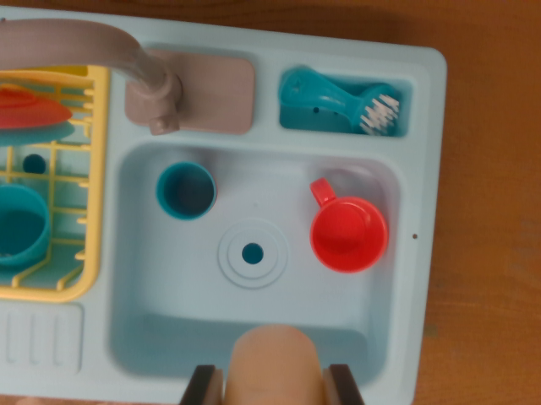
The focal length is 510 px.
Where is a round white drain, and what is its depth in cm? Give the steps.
Position in the image: (252, 251)
Edge pixels: (229, 229), (278, 278)
Span in pixels = √((278 - 229)² + (278 - 229)²) = 69 px
Physical span ≈ 5.9 cm
Depth = focal length · physical span / span in pixels = 510 · 5.9 / 69 = 43.6 cm
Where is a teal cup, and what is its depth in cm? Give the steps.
Position in the image: (25, 224)
Edge pixels: (25, 186), (25, 265)
Span in pixels = 265 - 186 = 79 px
Physical span ≈ 5.8 cm
Depth = focal length · physical span / span in pixels = 510 · 5.8 / 79 = 37.4 cm
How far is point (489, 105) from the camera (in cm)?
46.9
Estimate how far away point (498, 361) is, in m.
0.492
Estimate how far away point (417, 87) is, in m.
0.362
